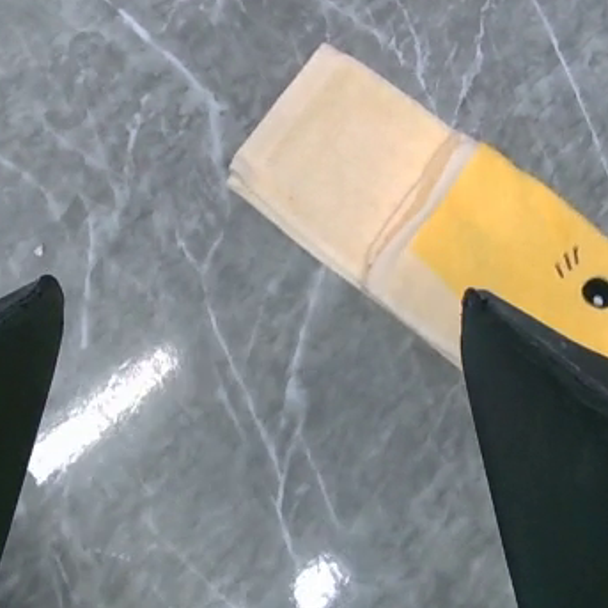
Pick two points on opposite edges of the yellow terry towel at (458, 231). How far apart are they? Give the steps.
Physical span ~ 12.1 cm
Endpoints: (399, 317), (508, 162)
Span in pixels = sqrt((508 - 399)**2 + (317 - 162)**2) = 189 px
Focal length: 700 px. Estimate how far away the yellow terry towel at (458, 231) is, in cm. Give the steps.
Depth = focal length * physical span / span in pixels = 700 * 12.1 / 189 = 44.8 cm
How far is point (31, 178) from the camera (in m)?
0.441
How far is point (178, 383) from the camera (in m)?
0.419
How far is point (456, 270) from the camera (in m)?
0.434
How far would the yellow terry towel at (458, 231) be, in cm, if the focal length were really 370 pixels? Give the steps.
Depth = focal length * physical span / span in pixels = 370 * 12.1 / 189 = 23.7 cm
